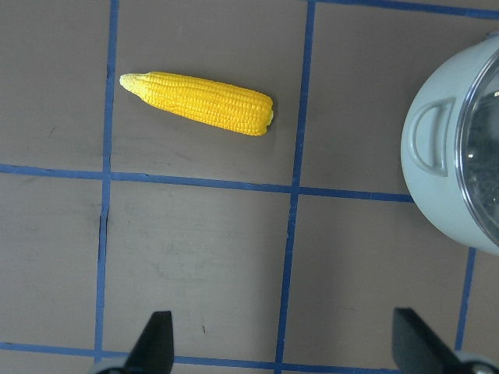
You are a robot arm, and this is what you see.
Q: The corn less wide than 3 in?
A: yep
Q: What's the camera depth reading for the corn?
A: 16.0 in
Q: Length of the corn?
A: 7.2 in
